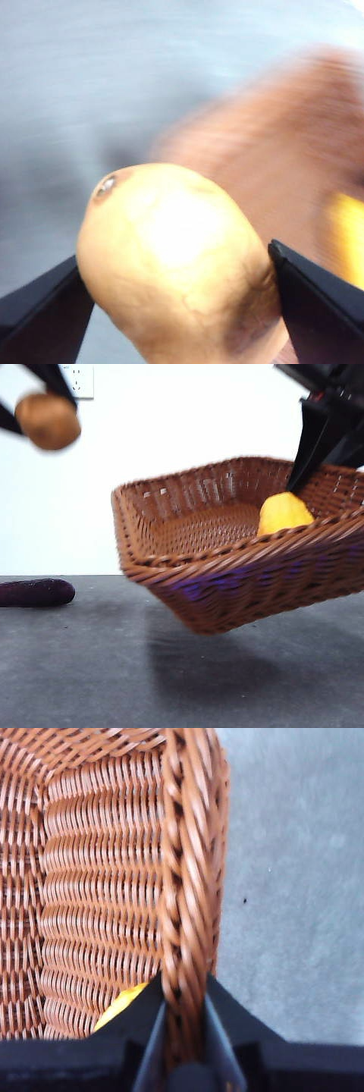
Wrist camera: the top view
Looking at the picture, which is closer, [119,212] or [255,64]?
[119,212]

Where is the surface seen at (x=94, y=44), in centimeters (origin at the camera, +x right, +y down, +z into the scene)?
(-11.0, -17.4, 43.7)

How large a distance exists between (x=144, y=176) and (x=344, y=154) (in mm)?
353

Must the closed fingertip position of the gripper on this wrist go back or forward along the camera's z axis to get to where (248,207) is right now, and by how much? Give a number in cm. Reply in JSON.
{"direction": "forward", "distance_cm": 21.6}

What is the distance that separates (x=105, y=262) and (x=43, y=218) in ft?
0.850

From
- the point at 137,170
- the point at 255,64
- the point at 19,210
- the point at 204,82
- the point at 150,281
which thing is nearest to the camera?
the point at 150,281

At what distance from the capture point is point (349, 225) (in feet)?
0.937

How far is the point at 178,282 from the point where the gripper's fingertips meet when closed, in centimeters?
4.2

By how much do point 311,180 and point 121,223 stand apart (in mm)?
323

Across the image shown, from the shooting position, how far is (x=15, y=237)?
1.024ft

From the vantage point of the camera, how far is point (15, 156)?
341mm

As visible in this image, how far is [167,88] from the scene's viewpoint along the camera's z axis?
455 mm

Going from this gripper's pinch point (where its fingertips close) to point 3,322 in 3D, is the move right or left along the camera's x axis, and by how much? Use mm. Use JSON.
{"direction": "left", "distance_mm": 44}

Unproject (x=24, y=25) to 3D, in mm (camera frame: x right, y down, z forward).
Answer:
(-184, -183, 406)

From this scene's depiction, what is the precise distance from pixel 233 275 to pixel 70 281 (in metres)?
0.053

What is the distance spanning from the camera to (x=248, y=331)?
10.7 cm

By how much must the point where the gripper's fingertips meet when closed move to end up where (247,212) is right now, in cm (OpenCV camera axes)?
(6.5, 0.4, 21.3)

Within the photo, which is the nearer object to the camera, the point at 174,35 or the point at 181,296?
the point at 181,296

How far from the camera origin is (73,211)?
342 millimetres

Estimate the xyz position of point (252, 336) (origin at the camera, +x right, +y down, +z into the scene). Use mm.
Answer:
(23, 49, 110)

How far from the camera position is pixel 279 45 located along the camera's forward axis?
605mm

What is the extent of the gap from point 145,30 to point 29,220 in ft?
1.009

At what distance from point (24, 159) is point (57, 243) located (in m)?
0.091

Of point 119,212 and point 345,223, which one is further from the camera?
point 345,223

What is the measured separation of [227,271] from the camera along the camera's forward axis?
9.8cm

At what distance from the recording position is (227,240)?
0.100 meters

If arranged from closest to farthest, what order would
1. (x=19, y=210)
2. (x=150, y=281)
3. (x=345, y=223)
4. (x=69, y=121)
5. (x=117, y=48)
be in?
(x=150, y=281), (x=345, y=223), (x=19, y=210), (x=69, y=121), (x=117, y=48)
